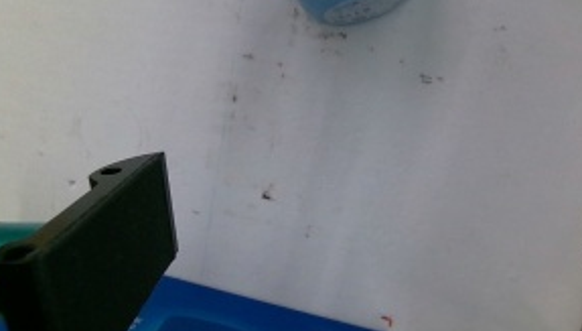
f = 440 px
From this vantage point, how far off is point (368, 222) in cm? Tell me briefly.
Roughly 32.7 centimeters.

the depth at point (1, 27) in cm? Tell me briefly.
It's 34.8 centimeters away.

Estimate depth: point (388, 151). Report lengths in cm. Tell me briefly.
Looks like 31.3 centimeters.

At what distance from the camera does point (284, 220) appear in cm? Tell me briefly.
33.9 centimeters from the camera.

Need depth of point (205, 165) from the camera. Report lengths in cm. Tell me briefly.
The depth is 34.1 centimeters.

